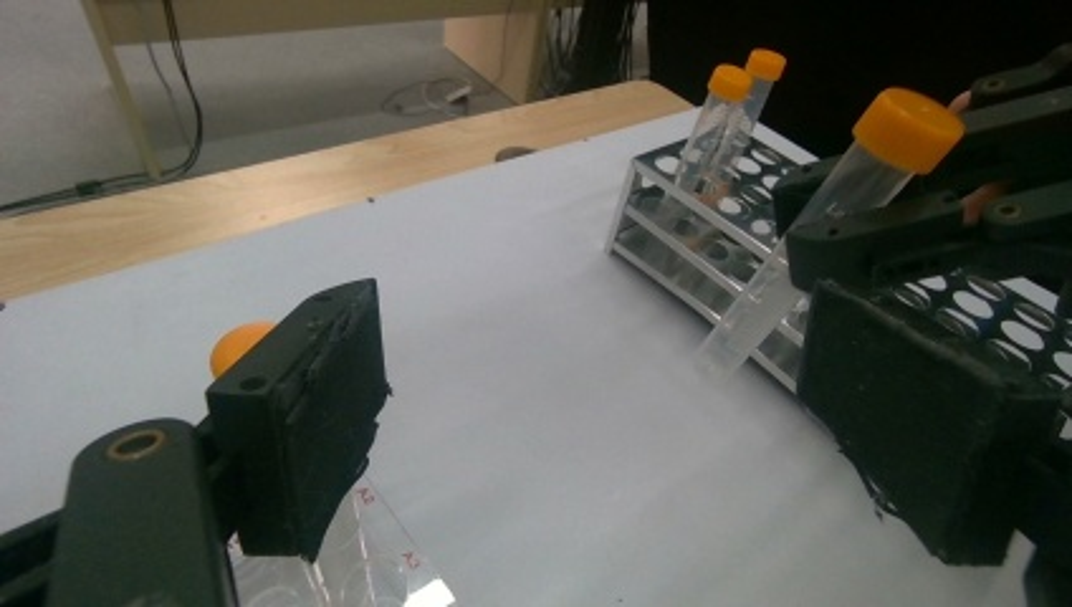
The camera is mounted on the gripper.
[INFO] the orange cap @ [908, 132] depth value: 12.5cm
[INFO] required jaw opening for the orange cap @ [908, 132]: 2.0cm
